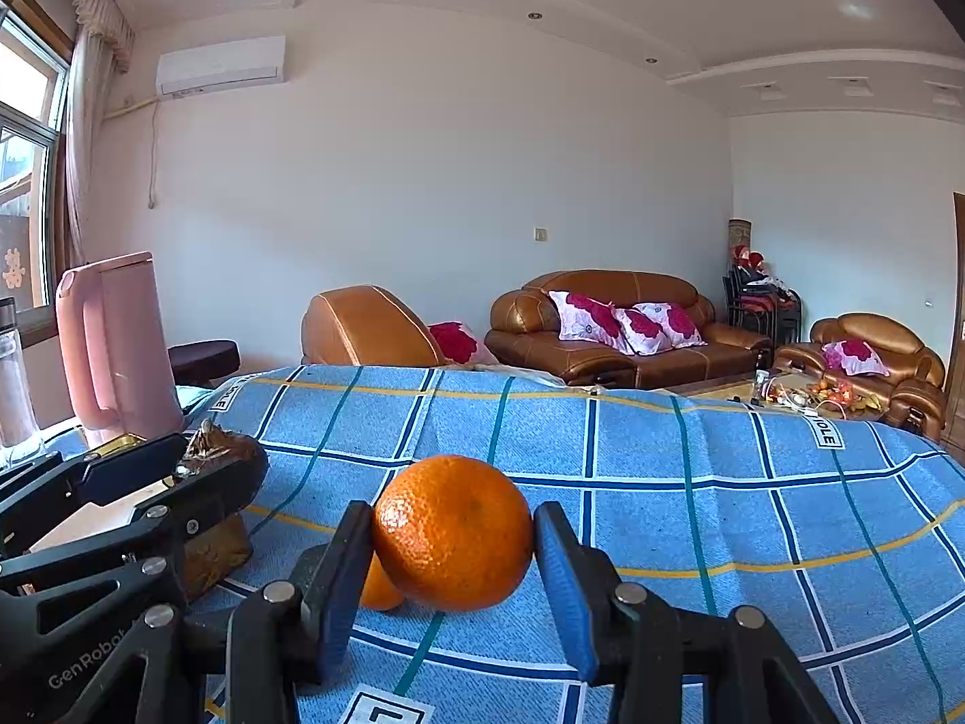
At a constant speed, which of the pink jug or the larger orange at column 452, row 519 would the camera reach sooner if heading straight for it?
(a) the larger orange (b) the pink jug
a

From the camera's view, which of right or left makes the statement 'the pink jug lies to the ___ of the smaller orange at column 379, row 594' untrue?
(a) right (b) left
a

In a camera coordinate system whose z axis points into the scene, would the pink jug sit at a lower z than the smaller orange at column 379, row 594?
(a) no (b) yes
a

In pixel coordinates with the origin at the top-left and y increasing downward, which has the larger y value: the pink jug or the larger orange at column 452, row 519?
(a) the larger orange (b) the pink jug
a

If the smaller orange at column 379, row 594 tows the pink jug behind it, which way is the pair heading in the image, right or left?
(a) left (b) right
b

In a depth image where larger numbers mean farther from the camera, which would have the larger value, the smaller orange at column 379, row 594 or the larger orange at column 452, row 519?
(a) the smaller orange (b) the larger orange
a

